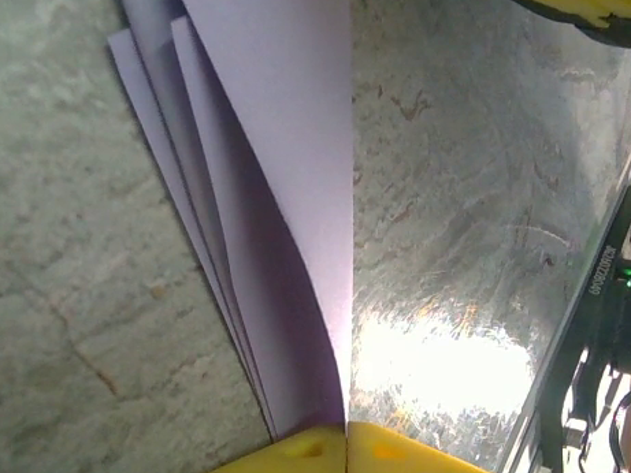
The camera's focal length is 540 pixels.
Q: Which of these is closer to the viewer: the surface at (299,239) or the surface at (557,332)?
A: The surface at (299,239).
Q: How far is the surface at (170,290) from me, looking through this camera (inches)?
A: About 2.7 inches.
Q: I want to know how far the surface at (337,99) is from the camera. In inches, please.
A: About 3.3 inches.
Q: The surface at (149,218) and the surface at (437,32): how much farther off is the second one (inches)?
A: About 1.9 inches.
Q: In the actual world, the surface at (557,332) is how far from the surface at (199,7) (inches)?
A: About 9.3 inches.
